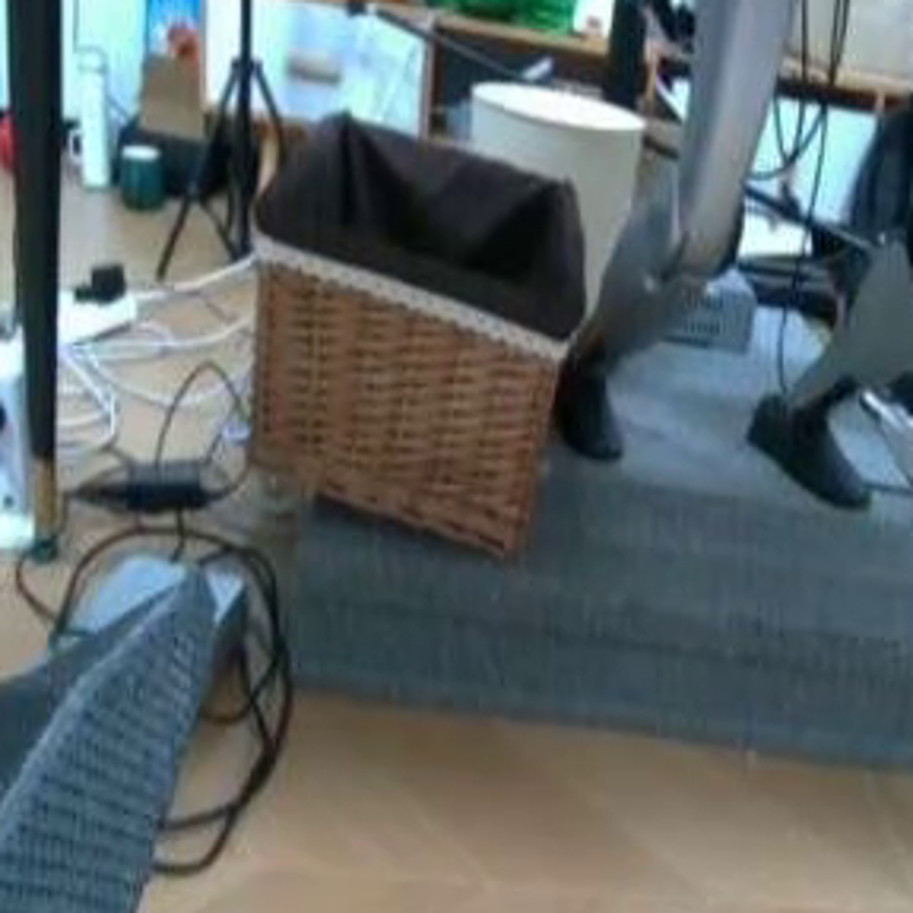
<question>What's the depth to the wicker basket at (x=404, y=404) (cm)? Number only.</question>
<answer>100.9</answer>
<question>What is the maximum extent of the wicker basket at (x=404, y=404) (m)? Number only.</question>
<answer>0.282</answer>
